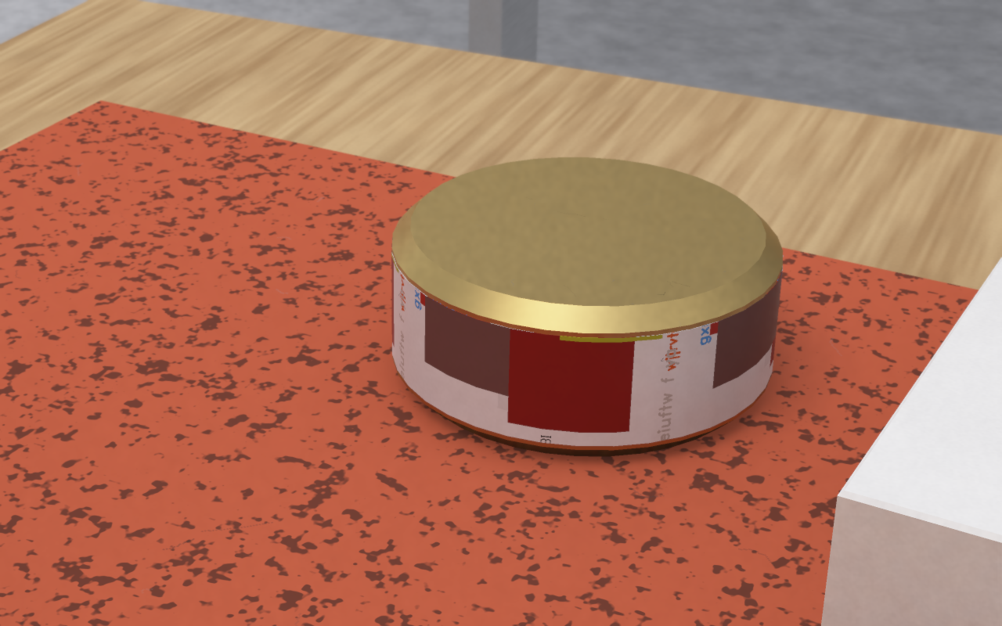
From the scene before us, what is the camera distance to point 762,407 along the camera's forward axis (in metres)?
0.401

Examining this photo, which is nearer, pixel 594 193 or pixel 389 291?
pixel 594 193

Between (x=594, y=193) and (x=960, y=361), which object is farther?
(x=594, y=193)

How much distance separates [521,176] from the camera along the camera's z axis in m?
0.423

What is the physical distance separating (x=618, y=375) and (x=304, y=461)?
0.219ft

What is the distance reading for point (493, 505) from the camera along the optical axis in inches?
14.36

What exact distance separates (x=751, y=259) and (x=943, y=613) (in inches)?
4.65

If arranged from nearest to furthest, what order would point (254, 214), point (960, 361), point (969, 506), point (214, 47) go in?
point (969, 506) < point (960, 361) < point (254, 214) < point (214, 47)

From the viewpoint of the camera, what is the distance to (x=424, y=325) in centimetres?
38.3

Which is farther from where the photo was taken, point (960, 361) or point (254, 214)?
point (254, 214)

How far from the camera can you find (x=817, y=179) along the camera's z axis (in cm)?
51.9

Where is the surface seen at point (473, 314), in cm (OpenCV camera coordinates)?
(-0.5, 0.0, 37.0)

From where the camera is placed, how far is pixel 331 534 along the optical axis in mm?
354

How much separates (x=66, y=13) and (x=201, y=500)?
1.040 feet

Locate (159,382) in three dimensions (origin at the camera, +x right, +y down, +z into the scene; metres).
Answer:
(-0.075, 0.015, 0.405)

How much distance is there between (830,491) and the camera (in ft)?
1.221

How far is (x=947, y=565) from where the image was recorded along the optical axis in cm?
28.1

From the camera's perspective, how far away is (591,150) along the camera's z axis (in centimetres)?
53.4

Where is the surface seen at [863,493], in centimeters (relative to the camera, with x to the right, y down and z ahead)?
(5.6, 2.8, 28.4)

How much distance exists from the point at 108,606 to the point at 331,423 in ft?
0.243

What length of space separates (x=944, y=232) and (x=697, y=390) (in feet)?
0.464

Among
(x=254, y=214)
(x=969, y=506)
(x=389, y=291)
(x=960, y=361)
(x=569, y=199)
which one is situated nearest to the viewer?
(x=969, y=506)

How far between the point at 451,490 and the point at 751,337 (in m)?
0.070
